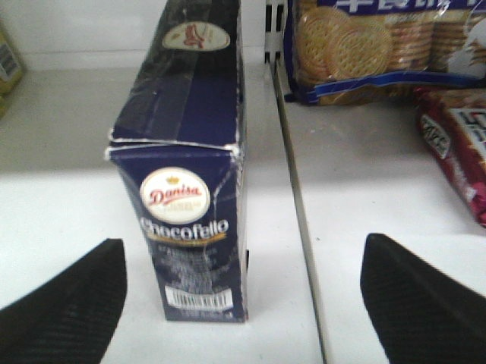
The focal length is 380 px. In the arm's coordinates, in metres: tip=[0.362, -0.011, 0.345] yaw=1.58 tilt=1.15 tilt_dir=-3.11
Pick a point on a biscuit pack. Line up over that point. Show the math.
Biscuit pack: pixel (364, 45)
Where the gripper would land: (247, 363)
Error right in the picture ~ 0.096 m
Error up in the picture ~ 0.222 m
Picture right, in the arm's axes = (cos(yaw), sin(yaw)) = (cos(1.58), sin(1.58)) = (-0.009, 1.000)
Picture up, in the arm's axes = (-sin(yaw), cos(yaw)) = (-1.000, -0.009)
Move = error right * picture right + error up * picture up = 0.096 * (-0.009, 1.000) + 0.222 * (-1.000, -0.009) = (-0.223, 0.094) m
Target = tip + move = (0.362, -0.011) + (-0.223, 0.094) = (0.139, 0.083) m
Distance to move = sqrt((-0.223)**2 + 0.094**2) = 0.242 m
Already lined up (within 0.02 m)? 0.242 >= 0.02, so no
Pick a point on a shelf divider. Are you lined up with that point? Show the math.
Shelf divider: pixel (299, 206)
Where the gripper would land: (247, 363)
Error right in the picture ~ 0.037 m
Error up in the picture ~ 0.104 m
Picture right, in the arm's axes = (cos(yaw), sin(yaw)) = (cos(1.58), sin(1.58)) = (-0.009, 1.000)
Picture up, in the arm's axes = (-sin(yaw), cos(yaw)) = (-1.000, -0.009)
Move = error right * picture right + error up * picture up = 0.037 * (-0.009, 1.000) + 0.104 * (-1.000, -0.009) = (-0.104, 0.036) m
Target = tip + move = (0.362, -0.011) + (-0.104, 0.036) = (0.258, 0.025) m
Distance to move = sqrt((-0.104)**2 + 0.036**2) = 0.110 m
Lined up (within 0.02 m)? 0.110 >= 0.02, so no
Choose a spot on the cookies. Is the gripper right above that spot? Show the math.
Cookies: pixel (190, 228)
Where the gripper would land: (247, 363)
Error right in the picture ~ -0.020 m
Error up in the picture ~ 0.021 m
Picture right, in the arm's axes = (cos(yaw), sin(yaw)) = (cos(1.58), sin(1.58)) = (-0.009, 1.000)
Picture up, in the arm's axes = (-sin(yaw), cos(yaw)) = (-1.000, -0.009)
Move = error right * picture right + error up * picture up = -0.020 * (-0.009, 1.000) + 0.021 * (-1.000, -0.009) = (-0.021, -0.020) m
Target = tip + move = (0.362, -0.011) + (-0.021, -0.020) = (0.341, -0.031) m
Distance to move = sqrt((-0.021)**2 + (-0.020)**2) = 0.029 m
Lined up (within 0.02 m)? 0.029 >= 0.02, so no
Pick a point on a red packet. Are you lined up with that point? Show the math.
Red packet: pixel (455, 151)
Where the gripper would land: (247, 363)
Error right in the picture ~ 0.136 m
Error up in the picture ~ 0.119 m
Picture right, in the arm's axes = (cos(yaw), sin(yaw)) = (cos(1.58), sin(1.58)) = (-0.009, 1.000)
Picture up, in the arm's axes = (-sin(yaw), cos(yaw)) = (-1.000, -0.009)
Move = error right * picture right + error up * picture up = 0.136 * (-0.009, 1.000) + 0.119 * (-1.000, -0.009) = (-0.120, 0.135) m
Target = tip + move = (0.362, -0.011) + (-0.120, 0.135) = (0.242, 0.124) m
Distance to move = sqrt((-0.120)**2 + 0.135**2) = 0.181 m
Lined up (within 0.02 m)? 0.181 >= 0.02, so no
